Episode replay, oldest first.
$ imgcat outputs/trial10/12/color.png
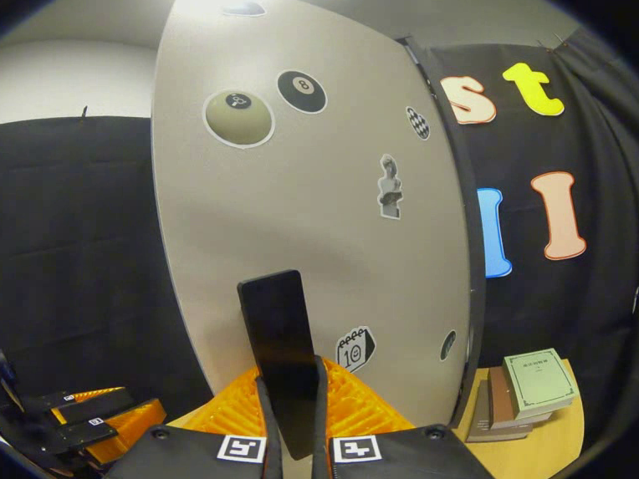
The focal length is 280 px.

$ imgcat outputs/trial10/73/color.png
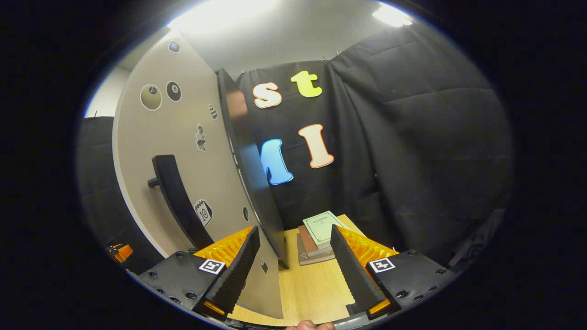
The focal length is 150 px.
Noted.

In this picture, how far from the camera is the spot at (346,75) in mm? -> 771
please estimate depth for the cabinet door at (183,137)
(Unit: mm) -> 181
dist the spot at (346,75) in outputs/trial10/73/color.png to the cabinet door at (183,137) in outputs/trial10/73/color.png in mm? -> 1044
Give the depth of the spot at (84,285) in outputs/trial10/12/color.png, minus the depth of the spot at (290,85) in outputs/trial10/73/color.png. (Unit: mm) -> -232
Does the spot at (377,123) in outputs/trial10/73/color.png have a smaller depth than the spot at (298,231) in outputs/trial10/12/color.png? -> no
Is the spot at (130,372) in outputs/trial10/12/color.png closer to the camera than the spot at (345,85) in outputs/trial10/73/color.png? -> yes
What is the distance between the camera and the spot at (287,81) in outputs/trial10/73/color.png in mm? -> 867
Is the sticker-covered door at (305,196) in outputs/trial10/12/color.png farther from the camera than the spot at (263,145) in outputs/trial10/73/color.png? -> no
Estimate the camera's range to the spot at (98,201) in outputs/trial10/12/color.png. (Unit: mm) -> 701
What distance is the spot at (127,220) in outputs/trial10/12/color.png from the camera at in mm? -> 776
